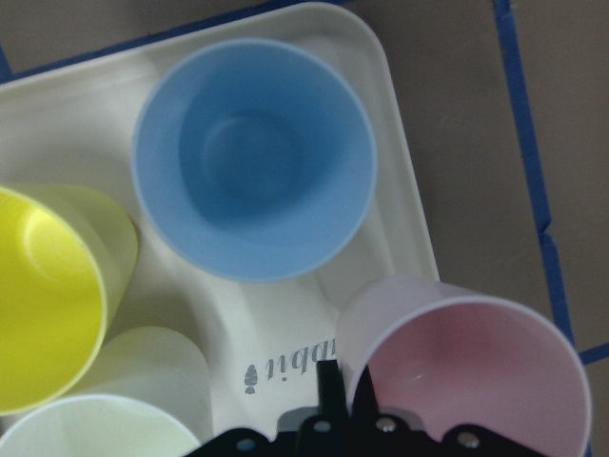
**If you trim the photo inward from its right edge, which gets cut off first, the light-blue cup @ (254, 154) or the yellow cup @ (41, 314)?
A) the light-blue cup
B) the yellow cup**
A

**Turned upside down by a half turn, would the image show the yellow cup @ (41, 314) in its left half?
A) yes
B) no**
B

